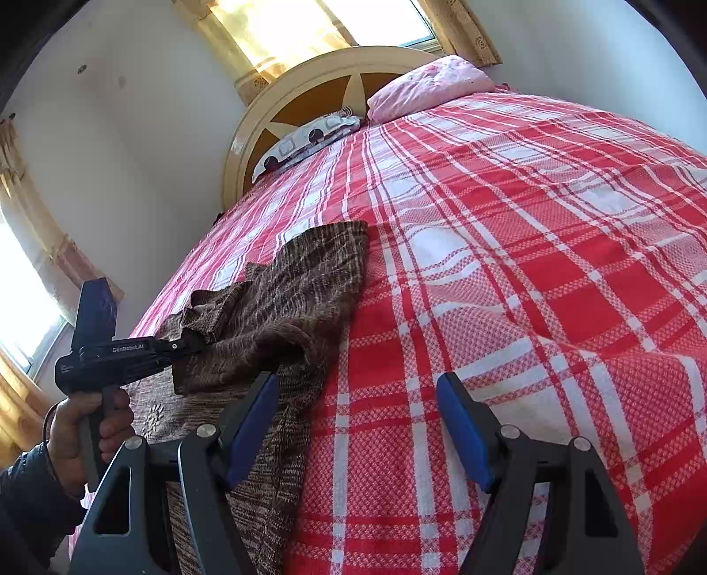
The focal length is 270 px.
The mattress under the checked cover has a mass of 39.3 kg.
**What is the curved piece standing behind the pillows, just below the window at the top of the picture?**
a headboard

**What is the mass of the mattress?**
39.3 kg

**How far is the spot at pixel x=275, y=325 located from the pink pillow at pixel x=429, y=86 in centimeters?**
117.2 centimeters

**what depth is the sleeve at pixel x=283, y=310 at
Measure in centimeters.**
22.1 centimeters

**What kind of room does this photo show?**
a bedroom

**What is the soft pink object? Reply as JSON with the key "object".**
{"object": "pillow"}

